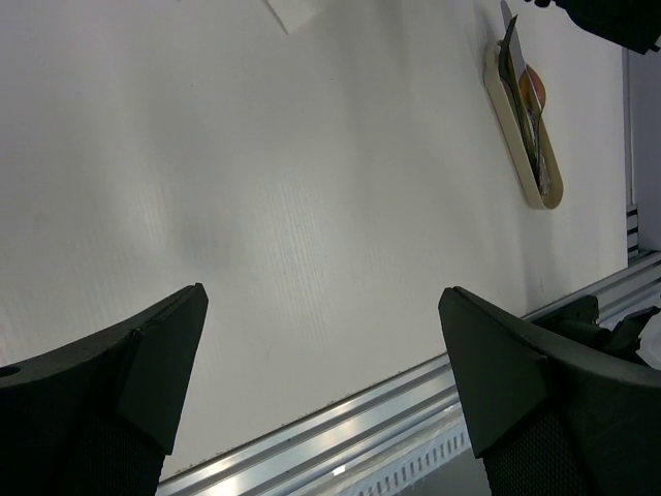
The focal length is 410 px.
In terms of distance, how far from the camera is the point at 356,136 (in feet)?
1.23

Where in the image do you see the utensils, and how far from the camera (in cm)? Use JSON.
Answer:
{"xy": [531, 118], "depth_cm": 46.4}

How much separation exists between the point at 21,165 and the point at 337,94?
0.804 feet

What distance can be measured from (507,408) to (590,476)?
2.7cm

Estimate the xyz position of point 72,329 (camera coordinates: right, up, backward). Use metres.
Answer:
(-0.182, -0.055, -0.282)

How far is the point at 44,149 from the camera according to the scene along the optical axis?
265mm

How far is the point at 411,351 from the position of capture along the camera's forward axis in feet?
1.41

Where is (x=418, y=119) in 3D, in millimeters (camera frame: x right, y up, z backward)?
(88, 132, -407)

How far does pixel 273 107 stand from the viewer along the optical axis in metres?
0.34

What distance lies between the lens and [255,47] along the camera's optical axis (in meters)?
0.32

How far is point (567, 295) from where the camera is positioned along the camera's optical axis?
554 mm

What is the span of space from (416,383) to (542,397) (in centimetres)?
37.9

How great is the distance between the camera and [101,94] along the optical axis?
277mm

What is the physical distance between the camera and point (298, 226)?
13.99 inches

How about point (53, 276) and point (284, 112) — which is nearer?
point (53, 276)

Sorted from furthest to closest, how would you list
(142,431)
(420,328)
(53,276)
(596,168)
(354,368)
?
(596,168) → (420,328) → (354,368) → (53,276) → (142,431)

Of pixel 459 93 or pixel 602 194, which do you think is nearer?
pixel 459 93

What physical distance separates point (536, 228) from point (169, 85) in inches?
17.50
